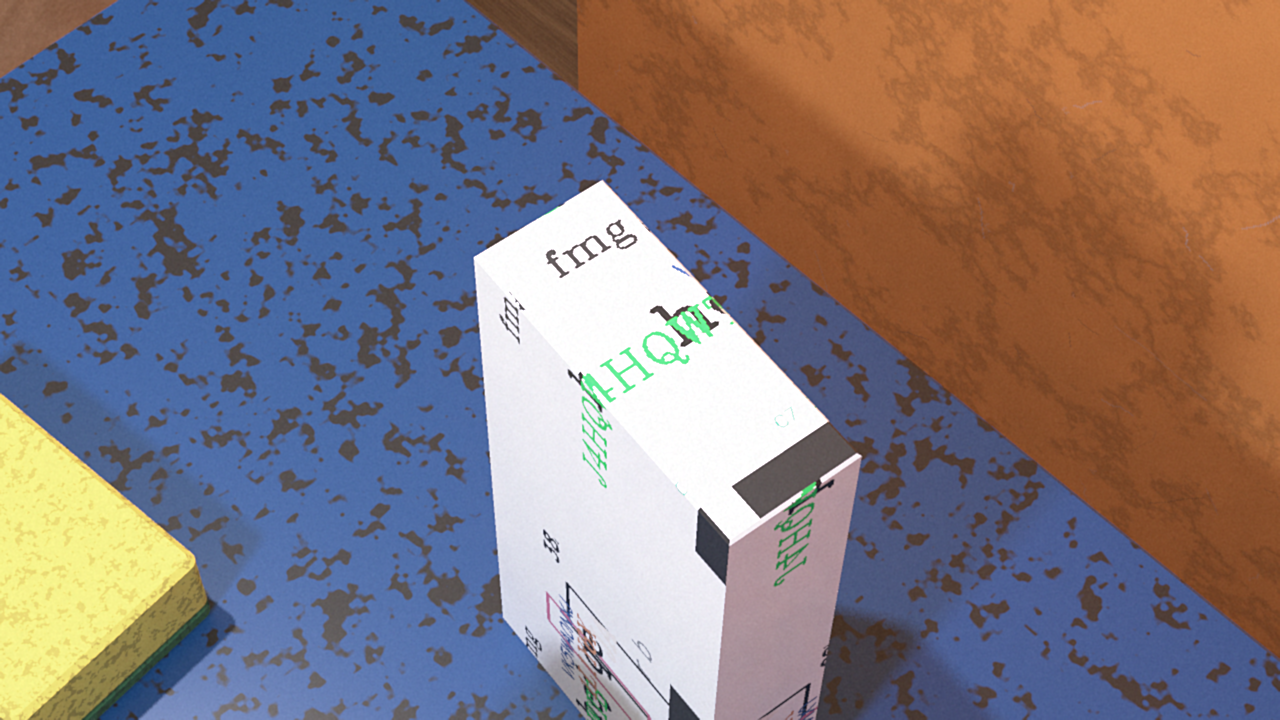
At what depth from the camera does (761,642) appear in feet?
1.854

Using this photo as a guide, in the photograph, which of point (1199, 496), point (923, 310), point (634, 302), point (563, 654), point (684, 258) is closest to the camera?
point (634, 302)

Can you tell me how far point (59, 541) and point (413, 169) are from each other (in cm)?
18.6

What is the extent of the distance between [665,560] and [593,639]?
0.300ft

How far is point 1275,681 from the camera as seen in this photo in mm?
694

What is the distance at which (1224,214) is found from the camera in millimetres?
828

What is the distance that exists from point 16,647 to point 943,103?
42.5 cm

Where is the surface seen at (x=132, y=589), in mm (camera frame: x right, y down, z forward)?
(-142, 64, 669)

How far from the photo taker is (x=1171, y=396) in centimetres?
92.1

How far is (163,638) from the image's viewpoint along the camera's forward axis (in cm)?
68.6

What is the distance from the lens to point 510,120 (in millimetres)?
803

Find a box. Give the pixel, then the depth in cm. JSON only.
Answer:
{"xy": [653, 480], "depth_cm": 52.6}

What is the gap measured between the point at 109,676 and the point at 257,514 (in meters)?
0.072

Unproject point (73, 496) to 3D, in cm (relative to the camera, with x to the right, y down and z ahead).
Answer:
(-16.3, 3.9, 68.5)

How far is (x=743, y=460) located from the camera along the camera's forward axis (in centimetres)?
51.8

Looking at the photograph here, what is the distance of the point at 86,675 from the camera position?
66.2cm

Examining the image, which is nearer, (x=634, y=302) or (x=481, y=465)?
(x=634, y=302)

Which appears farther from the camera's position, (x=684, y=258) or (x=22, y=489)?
(x=684, y=258)
